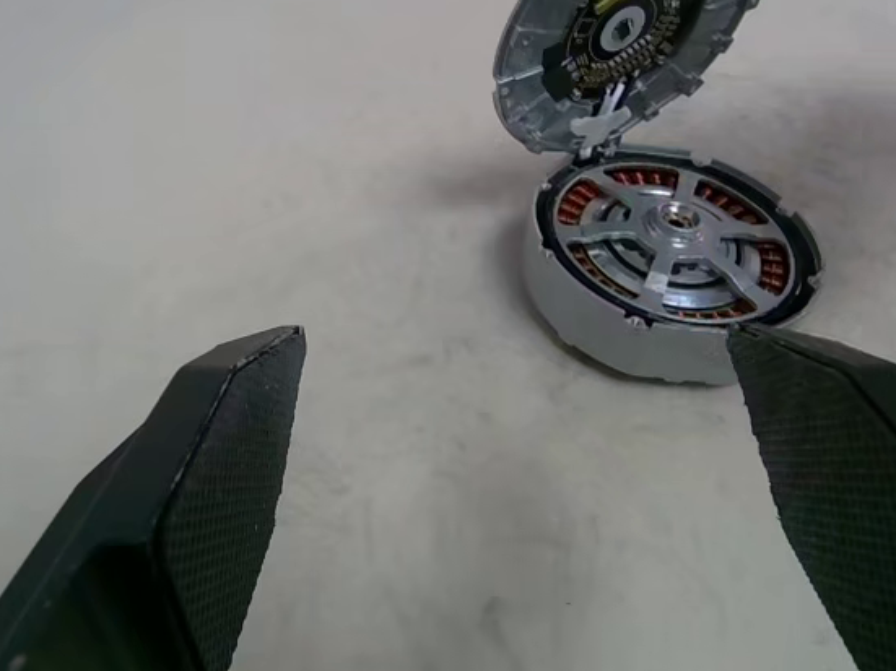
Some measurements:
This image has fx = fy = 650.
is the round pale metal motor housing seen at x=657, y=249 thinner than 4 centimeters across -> nope
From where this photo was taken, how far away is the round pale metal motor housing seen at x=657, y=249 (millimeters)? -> 173 millimeters
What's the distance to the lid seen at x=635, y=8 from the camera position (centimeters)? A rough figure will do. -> 16 centimeters
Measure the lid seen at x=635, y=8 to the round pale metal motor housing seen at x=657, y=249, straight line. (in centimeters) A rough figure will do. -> 6 centimeters
